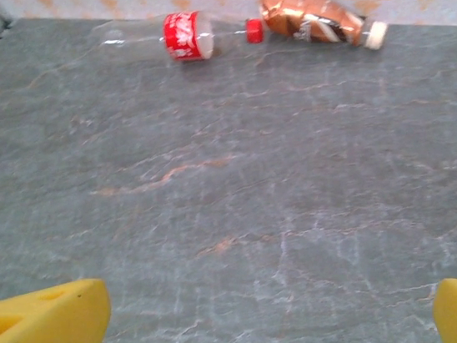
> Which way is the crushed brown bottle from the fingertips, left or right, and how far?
right 5.8 cm
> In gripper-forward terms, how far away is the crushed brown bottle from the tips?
38.1 cm
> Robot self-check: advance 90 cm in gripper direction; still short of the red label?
no
